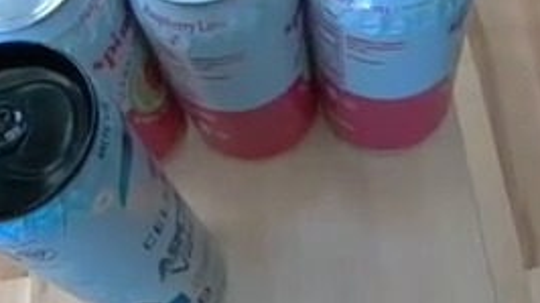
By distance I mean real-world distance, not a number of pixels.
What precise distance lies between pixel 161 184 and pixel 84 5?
3.00 inches

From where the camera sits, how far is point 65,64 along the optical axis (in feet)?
0.613

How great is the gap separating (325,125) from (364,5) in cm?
11.3

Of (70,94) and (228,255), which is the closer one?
(70,94)

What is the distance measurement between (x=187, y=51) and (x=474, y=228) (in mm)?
157

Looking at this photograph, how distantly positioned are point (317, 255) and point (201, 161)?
0.258ft

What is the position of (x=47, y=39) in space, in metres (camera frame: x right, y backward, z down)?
(-0.080, -0.248, -0.040)

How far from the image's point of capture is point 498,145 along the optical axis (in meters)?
0.479

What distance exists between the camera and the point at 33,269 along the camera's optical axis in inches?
7.80

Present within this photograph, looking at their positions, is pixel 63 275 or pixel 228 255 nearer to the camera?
pixel 63 275

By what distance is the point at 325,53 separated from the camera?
0.884 feet

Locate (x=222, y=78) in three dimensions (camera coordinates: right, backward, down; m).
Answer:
(-0.019, -0.269, -0.029)

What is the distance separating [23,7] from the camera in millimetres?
246

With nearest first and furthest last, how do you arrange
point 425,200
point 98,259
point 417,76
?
point 98,259 < point 417,76 < point 425,200

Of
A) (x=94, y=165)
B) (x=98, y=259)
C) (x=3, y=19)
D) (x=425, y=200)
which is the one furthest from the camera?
(x=425, y=200)

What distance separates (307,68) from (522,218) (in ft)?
0.788

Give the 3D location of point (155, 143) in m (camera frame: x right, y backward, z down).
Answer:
(-0.057, -0.336, -0.003)

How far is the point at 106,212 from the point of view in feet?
0.617

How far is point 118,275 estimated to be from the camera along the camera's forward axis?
217 millimetres

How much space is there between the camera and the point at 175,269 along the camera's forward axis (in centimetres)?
24.7

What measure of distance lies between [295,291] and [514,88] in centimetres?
28.2

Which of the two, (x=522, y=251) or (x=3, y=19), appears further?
(x=522, y=251)

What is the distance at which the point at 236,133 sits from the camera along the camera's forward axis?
31.0 cm
